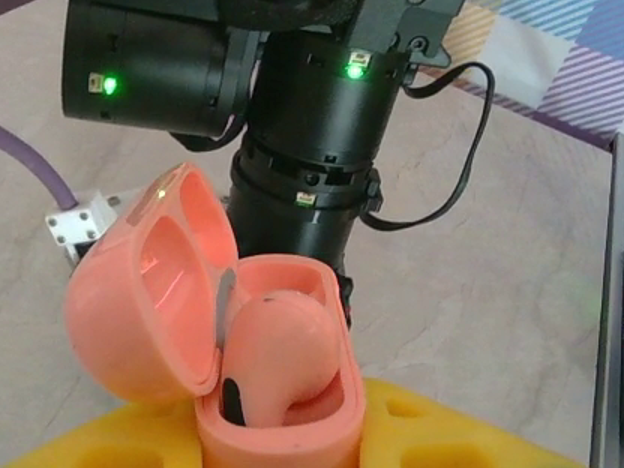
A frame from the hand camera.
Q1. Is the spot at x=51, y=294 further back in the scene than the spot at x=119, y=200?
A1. yep

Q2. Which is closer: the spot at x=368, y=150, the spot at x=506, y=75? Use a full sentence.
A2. Looking at the spot at x=368, y=150 and the spot at x=506, y=75, what sits nearer the lens is the spot at x=368, y=150.

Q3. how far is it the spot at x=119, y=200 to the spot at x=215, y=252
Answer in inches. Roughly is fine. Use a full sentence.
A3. distance from the spot at x=119, y=200 to the spot at x=215, y=252 is roughly 8 inches

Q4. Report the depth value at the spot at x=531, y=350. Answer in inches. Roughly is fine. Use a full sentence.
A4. The spot at x=531, y=350 lies at roughly 16 inches from the camera.

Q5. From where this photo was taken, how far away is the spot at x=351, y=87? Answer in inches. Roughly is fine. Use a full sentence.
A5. The z-distance from the camera to the spot at x=351, y=87 is 8 inches.

